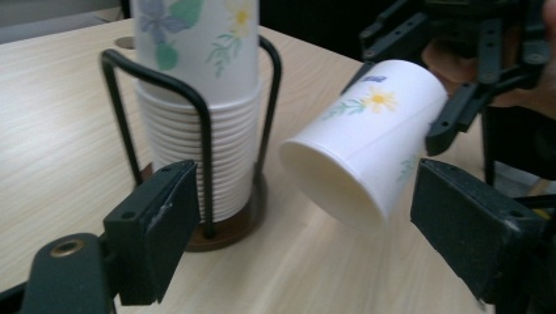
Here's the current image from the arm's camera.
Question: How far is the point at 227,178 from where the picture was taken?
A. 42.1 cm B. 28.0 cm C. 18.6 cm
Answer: C

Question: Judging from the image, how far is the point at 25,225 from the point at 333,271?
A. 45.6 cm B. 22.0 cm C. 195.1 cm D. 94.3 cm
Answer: B

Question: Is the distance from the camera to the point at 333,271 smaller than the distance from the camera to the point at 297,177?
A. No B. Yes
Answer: A

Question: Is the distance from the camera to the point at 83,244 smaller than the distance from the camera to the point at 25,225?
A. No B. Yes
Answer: B

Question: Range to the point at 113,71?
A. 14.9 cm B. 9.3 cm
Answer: A

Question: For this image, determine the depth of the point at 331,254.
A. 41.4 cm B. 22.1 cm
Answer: B

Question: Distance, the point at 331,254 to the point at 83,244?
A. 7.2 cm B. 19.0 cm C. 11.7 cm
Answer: B

